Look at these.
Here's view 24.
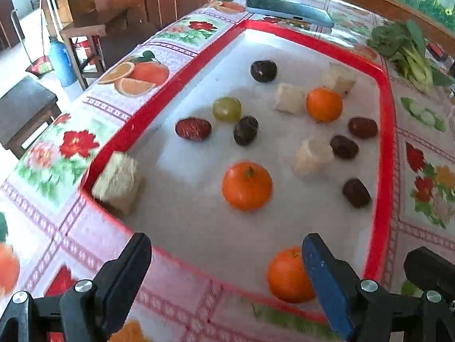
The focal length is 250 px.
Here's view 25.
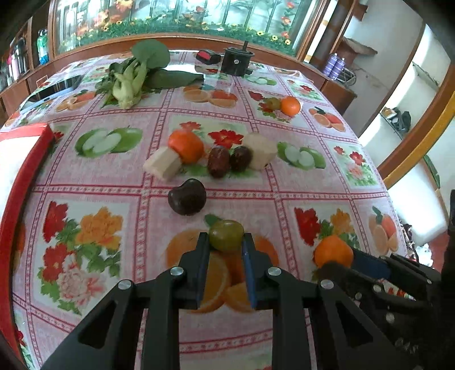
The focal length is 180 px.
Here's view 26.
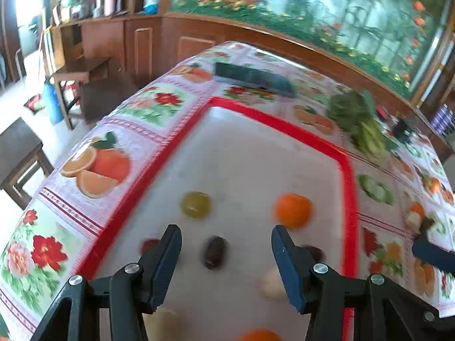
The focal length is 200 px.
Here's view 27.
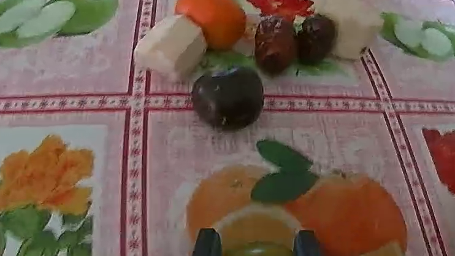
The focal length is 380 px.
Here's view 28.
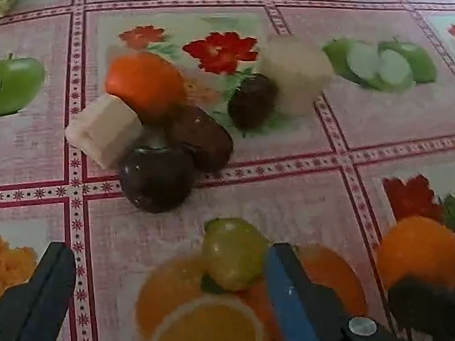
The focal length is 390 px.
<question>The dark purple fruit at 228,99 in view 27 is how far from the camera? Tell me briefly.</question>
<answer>0.15 m, roughly.</answer>
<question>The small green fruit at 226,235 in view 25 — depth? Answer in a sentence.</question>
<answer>It's 0.11 m away.</answer>
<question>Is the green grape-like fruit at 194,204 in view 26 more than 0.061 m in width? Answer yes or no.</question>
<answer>no</answer>
